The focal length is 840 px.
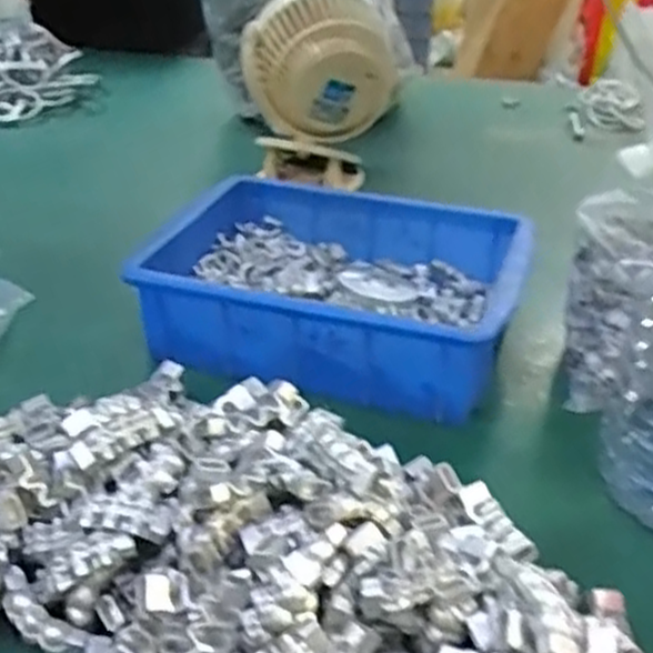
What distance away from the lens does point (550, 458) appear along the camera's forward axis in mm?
502

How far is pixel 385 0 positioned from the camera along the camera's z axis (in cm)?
99.3

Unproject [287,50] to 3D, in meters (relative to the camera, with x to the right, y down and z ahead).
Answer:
(-0.036, -0.253, 0.779)

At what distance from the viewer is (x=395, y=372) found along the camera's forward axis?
1.683 ft

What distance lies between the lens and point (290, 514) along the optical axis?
0.363 metres

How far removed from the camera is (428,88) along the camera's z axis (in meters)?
1.049

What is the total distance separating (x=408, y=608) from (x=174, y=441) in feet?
0.446

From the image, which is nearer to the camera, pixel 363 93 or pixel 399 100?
pixel 363 93

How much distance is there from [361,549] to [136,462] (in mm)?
119

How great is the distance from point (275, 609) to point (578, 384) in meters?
0.301

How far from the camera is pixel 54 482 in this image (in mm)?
391

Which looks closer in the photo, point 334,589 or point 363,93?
point 334,589

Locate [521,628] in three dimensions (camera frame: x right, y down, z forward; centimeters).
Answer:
(7.4, 11.5, 31.7)

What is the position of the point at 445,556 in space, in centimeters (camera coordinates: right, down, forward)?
(4.8, 9.4, 33.8)

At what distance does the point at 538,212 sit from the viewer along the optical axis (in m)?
1.040

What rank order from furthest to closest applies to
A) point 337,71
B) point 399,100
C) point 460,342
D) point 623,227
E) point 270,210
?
point 399,100 > point 337,71 > point 270,210 > point 623,227 > point 460,342

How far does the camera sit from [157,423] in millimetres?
406

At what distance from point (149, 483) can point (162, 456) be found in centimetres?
1.6

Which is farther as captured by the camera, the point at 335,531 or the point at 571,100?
the point at 571,100

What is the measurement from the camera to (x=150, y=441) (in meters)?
0.400

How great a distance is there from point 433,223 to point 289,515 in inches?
12.91

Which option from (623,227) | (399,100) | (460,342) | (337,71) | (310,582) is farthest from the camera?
(399,100)

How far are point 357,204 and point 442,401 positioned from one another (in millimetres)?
199
